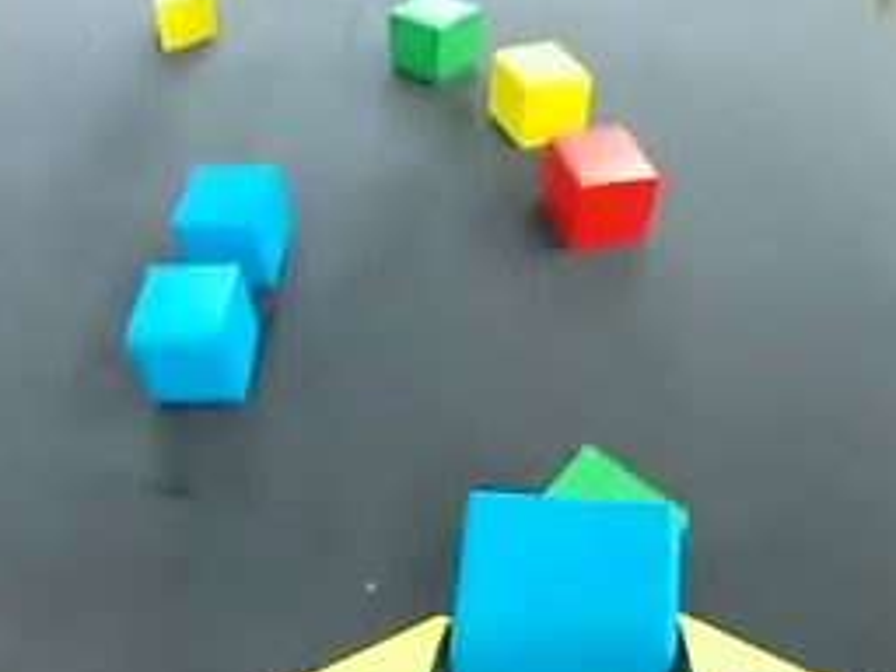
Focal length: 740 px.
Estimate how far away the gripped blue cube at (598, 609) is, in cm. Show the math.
Actual size ≈ 3.0 cm
Opposite edges: (457, 599), (677, 615)
Size in pixels = √((677 - 457)² + (615 - 599)²) = 221 px
Depth = focal length · actual size / size in pixels = 740 · 3.0 / 221 = 10.0 cm
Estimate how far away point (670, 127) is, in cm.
31.8
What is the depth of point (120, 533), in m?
0.175
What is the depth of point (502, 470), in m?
0.204
